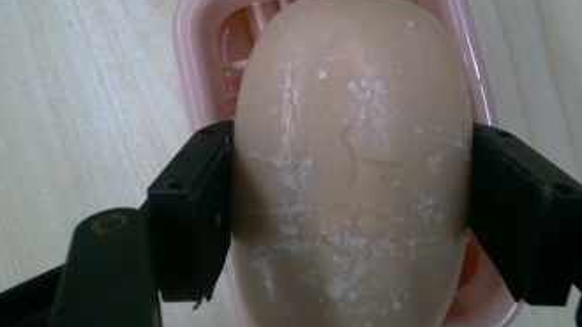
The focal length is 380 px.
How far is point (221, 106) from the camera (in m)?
0.110
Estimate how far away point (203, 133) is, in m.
0.087
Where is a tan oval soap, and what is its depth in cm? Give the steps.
Location: (355, 121)
Edges: (233, 159), (468, 163)
Size in the image = sqrt((468 - 233)**2 + (163 - 159)**2) = 235 px
Actual size ~ 5.0 cm
Distance from the camera = focal length * actual size / size in the image = 380 * 5.0 / 235 = 8.1 cm
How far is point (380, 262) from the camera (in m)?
0.073
